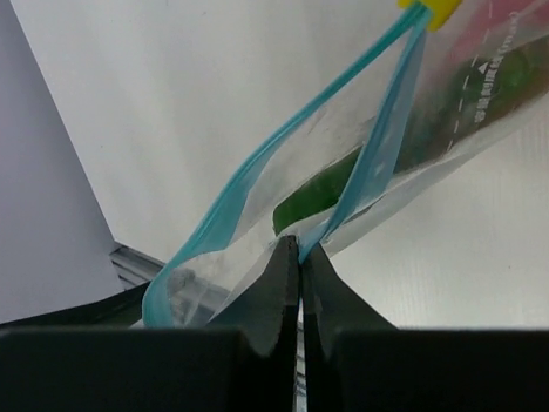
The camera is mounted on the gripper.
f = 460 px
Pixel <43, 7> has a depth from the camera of 0.53 metres.
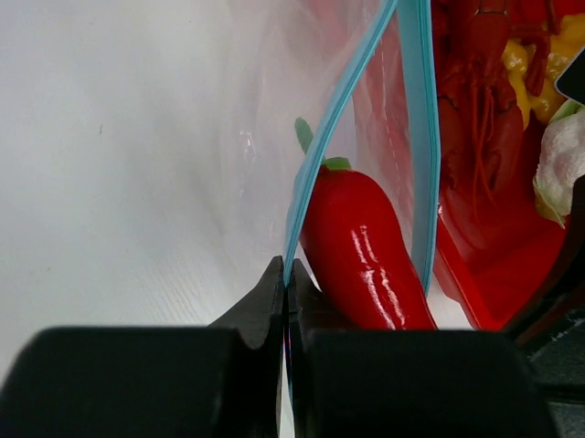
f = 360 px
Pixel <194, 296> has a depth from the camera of 0.32 metres.
